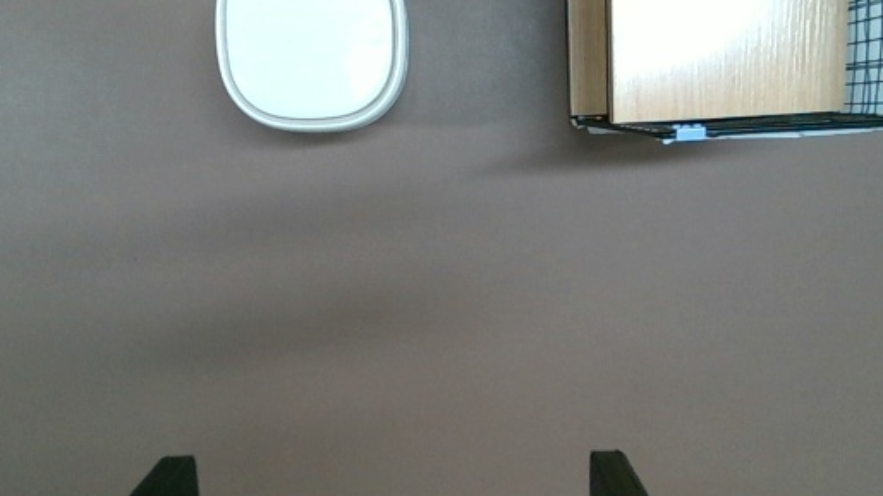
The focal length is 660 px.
How far laterally do the gripper fingers have to travel to be aligned with the lid near 310,7? Reply in plain English.
=> 8.3cm to the left.
The lid near 310,7 — how far ahead of the fingertips along the approach axis? Reply in plain English.
=> Looks like 32.1cm.
